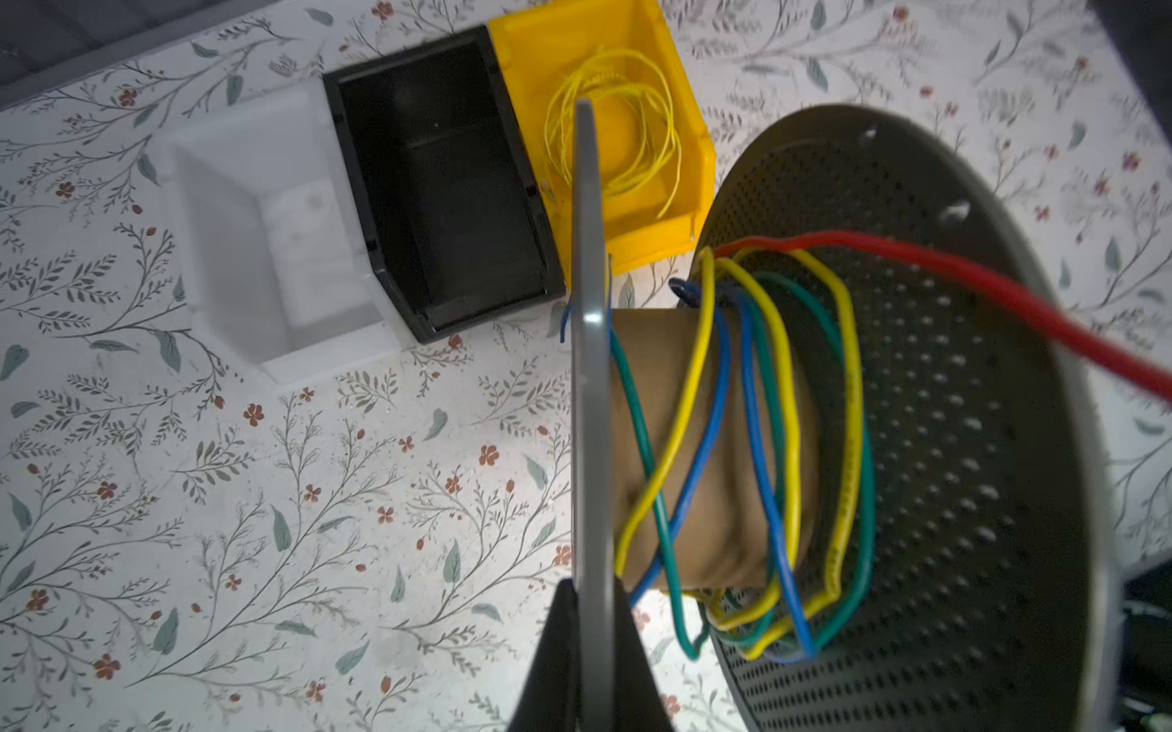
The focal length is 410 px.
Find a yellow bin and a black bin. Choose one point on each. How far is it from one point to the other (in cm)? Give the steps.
Yellow bin: pixel (543, 39), depth ~ 30.4 cm
Black bin: pixel (458, 235), depth ~ 35.3 cm
Difference in the image plane ~ 14.4 cm
Depth difference = 35.3 - 30.4 = 4.9 cm
Distance = sqrt(difference in the image plane**2 + depth difference**2) = sqrt(14.4**2 + 4.9**2) = 15.2 cm
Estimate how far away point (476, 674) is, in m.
0.320
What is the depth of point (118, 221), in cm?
35.7
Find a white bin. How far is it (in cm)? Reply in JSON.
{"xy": [290, 308], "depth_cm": 34.7}
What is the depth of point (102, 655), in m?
0.321
